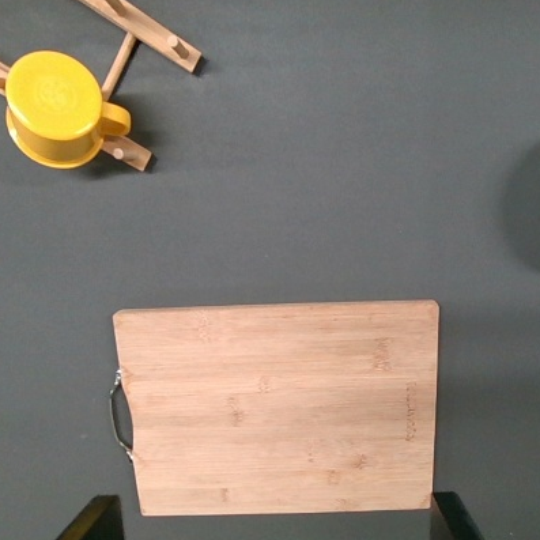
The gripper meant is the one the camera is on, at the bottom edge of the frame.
1. Can you confirm the wooden cutting board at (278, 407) lies to the right of the end effector?
No
2. Estimate depth: the wooden cutting board. A rough figure will do. Spell it out.
Fifty-six centimetres
3. What vertical correction in the tool frame aligns the tool tip with the yellow cup? A rough figure will do. Spell it out.
Twenty centimetres up
4. Which way should I jog the tool to line it up with the yellow cup, left or right?
Left
